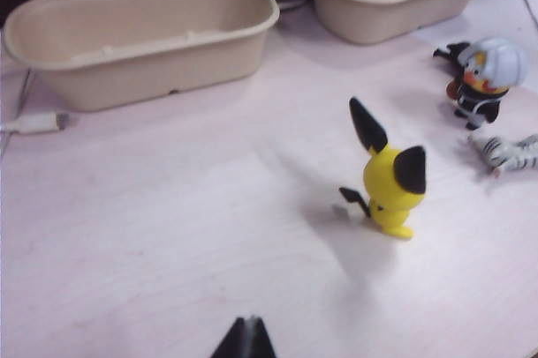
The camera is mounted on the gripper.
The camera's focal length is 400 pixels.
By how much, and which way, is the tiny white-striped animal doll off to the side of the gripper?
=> 161 mm to the right
